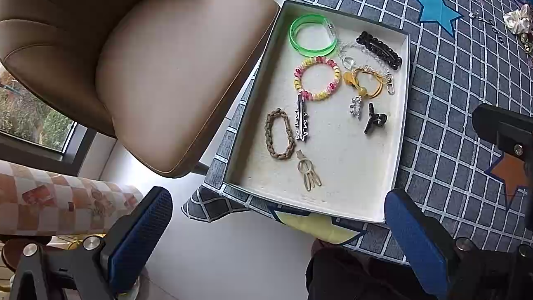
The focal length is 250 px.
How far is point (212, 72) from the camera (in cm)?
52.2
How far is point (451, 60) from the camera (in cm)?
37.6
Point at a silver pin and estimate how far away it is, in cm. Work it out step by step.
Location: (300, 114)
Opposite edges: (301, 94), (301, 140)
Span in the image = 140 - 94 = 46 px
Real span ≈ 6.4 cm
Distance = focal length * real span / span in the image = 250 * 6.4 / 46 = 34.8 cm
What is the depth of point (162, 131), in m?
0.488
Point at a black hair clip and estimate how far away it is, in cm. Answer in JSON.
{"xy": [376, 119], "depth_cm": 33.2}
